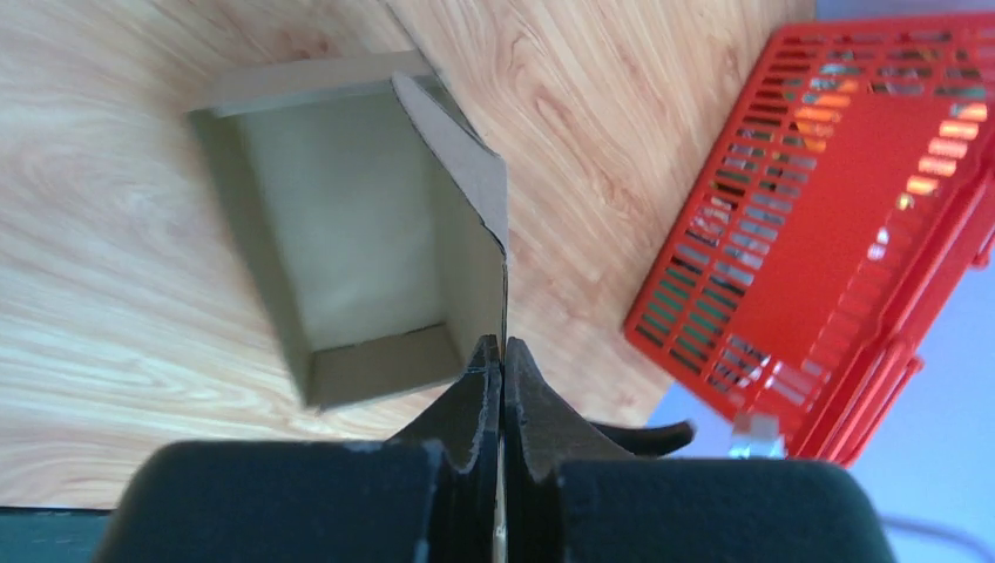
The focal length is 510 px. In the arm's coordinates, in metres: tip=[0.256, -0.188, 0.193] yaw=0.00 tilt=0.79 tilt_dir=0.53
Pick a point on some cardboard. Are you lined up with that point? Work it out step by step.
Cardboard: pixel (360, 184)
Spot straight below the gripper: (271, 183)
Gap right in the image ~ 0.047 m
Gap up in the image ~ -0.009 m
Image right, in the arm's axes = (cos(yaw), sin(yaw)) = (cos(0.00), sin(0.00)) = (1.000, 0.000)
Image up, in the arm's axes = (-sin(yaw), cos(yaw)) = (0.000, 1.000)
Move = gap right * image right + gap up * image up = 0.047 * (1.000, 0.000) + (-0.009) * (0.000, 1.000) = (0.047, -0.009) m
Goal = tip + move = (0.256, -0.188) + (0.047, -0.009) = (0.303, -0.197) m
Length of the move = sqrt(0.047**2 + (-0.009)**2) = 0.048 m
Lined up (within 0.02 m)? 0.048 >= 0.02, so no
